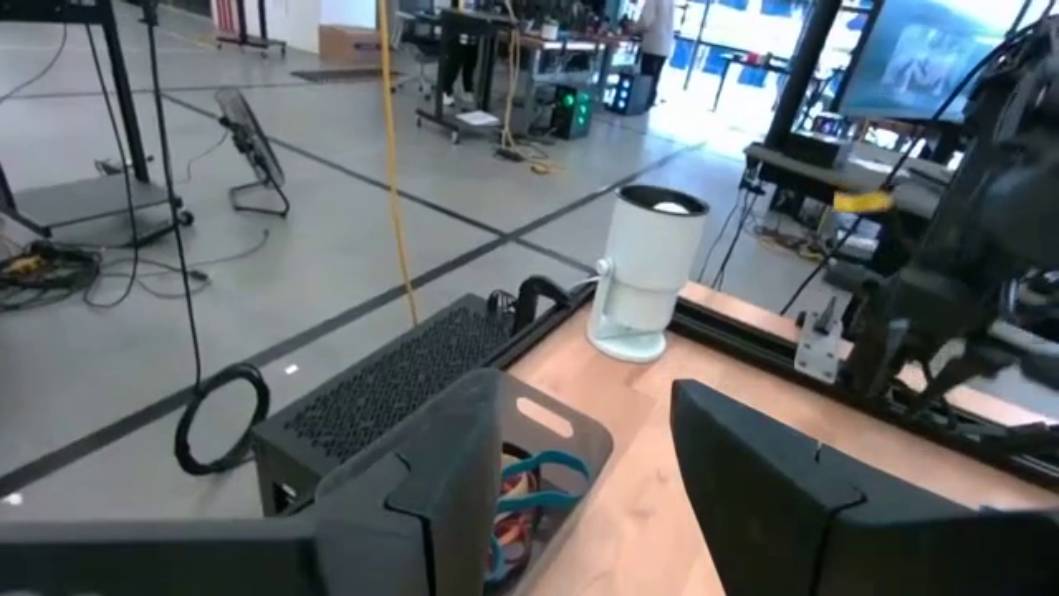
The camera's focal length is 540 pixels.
the white cylinder at (659, 217) width across: 9.5 centimeters
the white cylinder at (659, 217) length estimate: 16.9 centimeters
depth to the white cylinder at (659, 217): 56.5 centimeters
